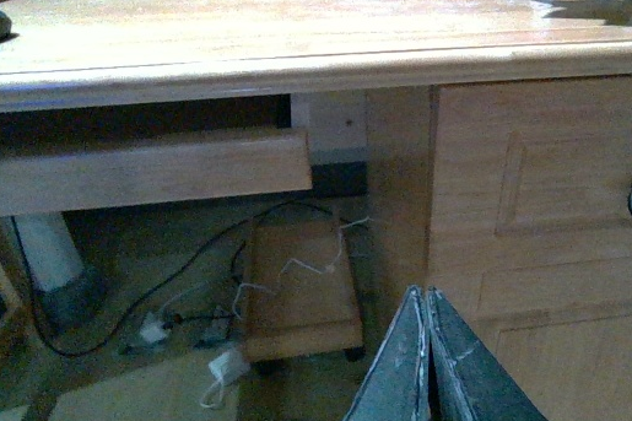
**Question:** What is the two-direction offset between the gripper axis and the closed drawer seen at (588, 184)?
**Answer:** 17.6 centimeters to the right / 13.8 centimeters down

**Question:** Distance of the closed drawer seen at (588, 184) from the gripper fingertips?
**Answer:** around 37.7 centimeters

